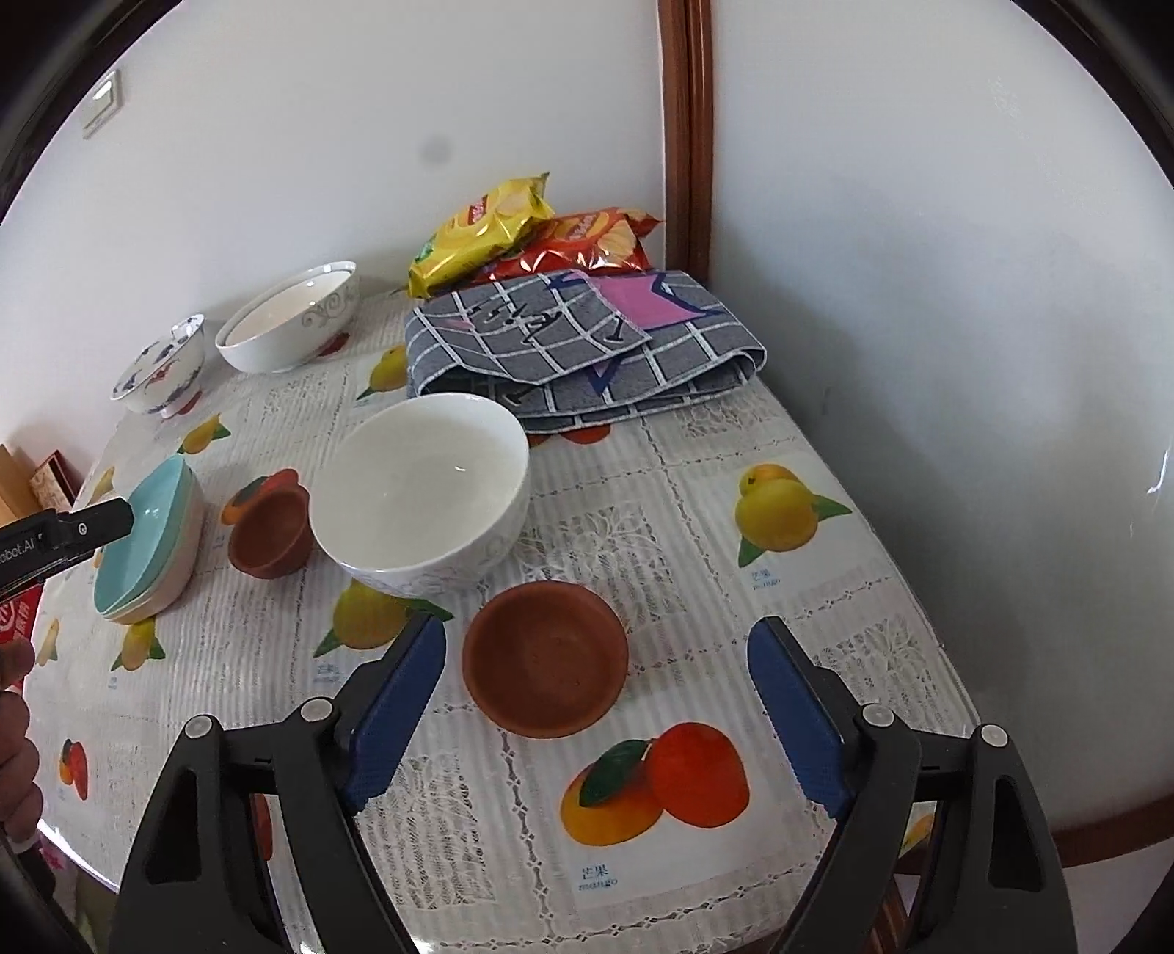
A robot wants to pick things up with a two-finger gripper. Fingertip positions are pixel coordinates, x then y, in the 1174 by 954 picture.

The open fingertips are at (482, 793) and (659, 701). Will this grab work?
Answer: No

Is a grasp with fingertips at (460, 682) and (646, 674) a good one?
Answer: Yes

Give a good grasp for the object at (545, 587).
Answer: [[464, 708], [635, 630]]

